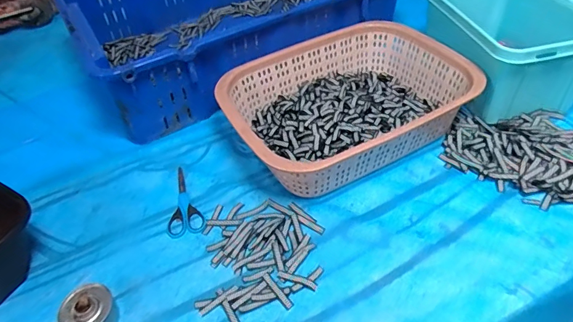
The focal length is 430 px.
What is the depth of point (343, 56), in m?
0.658
